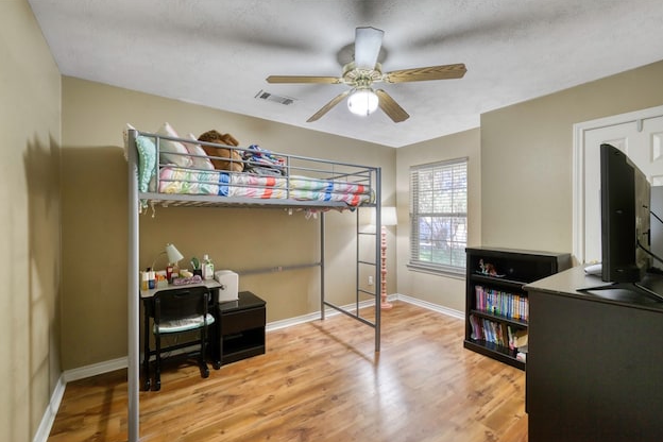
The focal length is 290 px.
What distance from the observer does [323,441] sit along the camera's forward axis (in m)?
1.76

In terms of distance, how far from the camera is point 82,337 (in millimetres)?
2440

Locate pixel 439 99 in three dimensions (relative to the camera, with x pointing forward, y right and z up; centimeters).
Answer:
(282, 103, 116)

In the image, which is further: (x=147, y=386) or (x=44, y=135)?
(x=147, y=386)

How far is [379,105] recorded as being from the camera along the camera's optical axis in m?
2.21

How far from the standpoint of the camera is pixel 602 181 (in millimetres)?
1004

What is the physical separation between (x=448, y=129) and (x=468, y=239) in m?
1.43

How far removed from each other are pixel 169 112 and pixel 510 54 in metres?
2.91

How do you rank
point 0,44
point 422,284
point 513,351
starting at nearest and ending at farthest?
point 0,44 → point 513,351 → point 422,284

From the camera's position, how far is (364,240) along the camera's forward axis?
4256 mm

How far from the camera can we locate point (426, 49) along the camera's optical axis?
6.56 ft

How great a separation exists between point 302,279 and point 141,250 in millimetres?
1763

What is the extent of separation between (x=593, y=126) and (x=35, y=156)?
4.10m

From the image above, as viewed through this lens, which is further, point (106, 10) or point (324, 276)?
point (324, 276)

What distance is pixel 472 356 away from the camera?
284cm

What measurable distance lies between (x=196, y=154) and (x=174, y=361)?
1.81 metres

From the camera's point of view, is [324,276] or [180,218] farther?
[324,276]

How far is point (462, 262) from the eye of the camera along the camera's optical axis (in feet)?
12.8

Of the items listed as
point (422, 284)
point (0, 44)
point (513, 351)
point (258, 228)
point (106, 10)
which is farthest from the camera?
point (422, 284)

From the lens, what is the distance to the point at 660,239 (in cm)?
155

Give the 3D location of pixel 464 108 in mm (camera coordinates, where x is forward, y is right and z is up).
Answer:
(3073, 1387, 1166)

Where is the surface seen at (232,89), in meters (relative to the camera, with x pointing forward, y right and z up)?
(2.63, -0.89, 1.17)

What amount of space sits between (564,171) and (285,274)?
303cm
